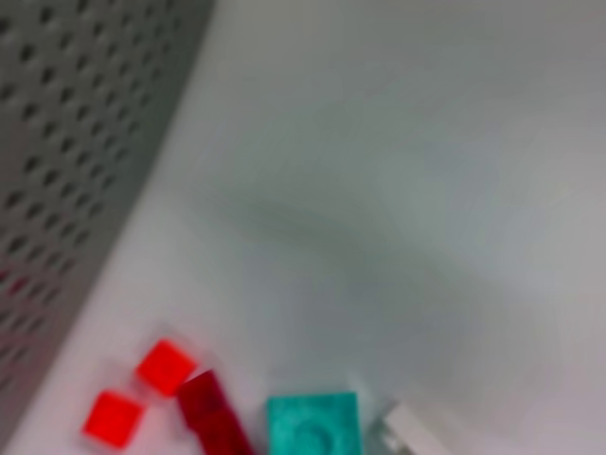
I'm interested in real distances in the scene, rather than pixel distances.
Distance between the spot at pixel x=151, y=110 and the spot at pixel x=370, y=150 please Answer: The distance is about 85 millimeters.
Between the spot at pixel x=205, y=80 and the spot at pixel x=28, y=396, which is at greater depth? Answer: The spot at pixel x=205, y=80, it's more distant.
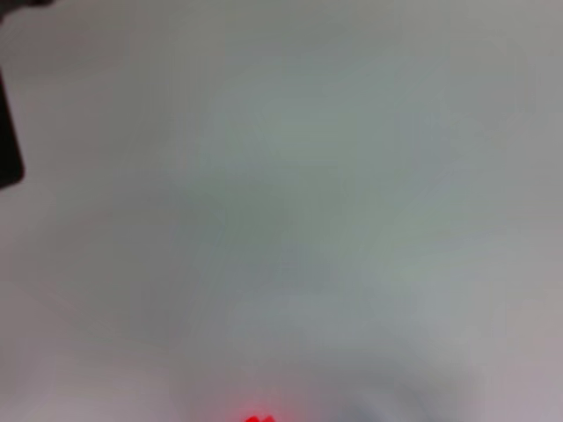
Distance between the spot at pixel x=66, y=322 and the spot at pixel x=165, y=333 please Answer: The distance is about 37 millimeters.
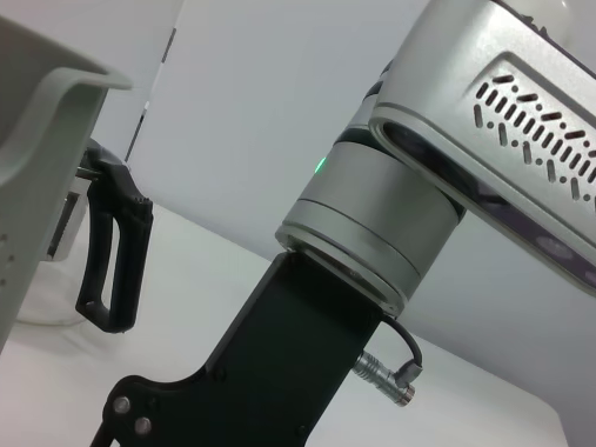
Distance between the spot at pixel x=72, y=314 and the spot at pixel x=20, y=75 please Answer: The distance is about 232 millimeters.
